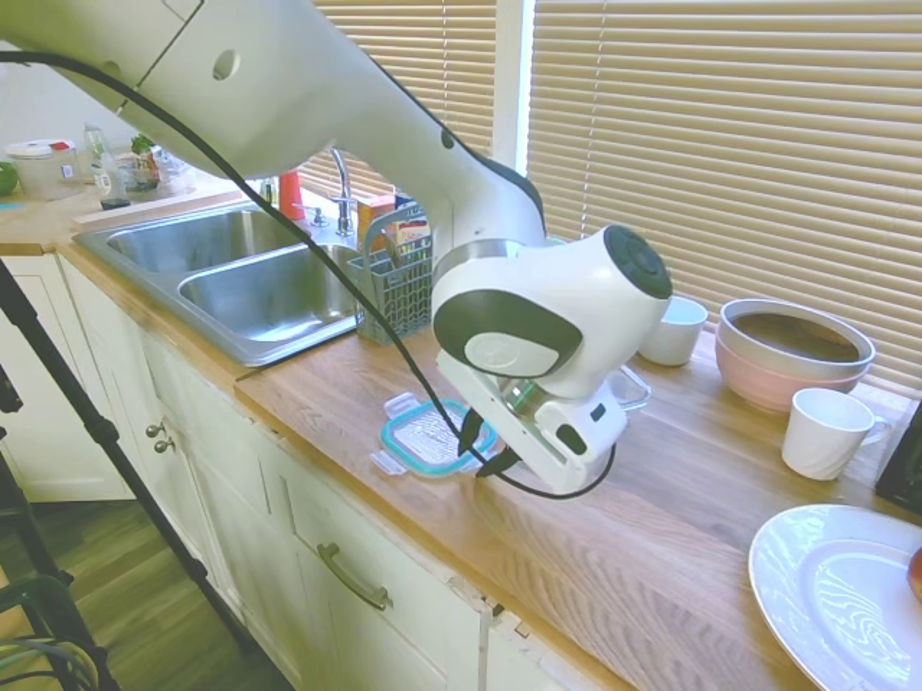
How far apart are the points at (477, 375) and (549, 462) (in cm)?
11.0
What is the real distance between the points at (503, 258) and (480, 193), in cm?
7.6
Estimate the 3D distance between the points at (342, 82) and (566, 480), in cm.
39.3
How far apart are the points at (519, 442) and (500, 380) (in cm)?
8.3
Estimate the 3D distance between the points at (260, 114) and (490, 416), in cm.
37.8
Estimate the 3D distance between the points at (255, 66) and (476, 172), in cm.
21.8
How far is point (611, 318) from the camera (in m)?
0.401
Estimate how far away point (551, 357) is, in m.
0.411
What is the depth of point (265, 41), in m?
0.253
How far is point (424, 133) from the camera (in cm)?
40.5
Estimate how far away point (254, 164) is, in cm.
29.2
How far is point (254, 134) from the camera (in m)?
0.272
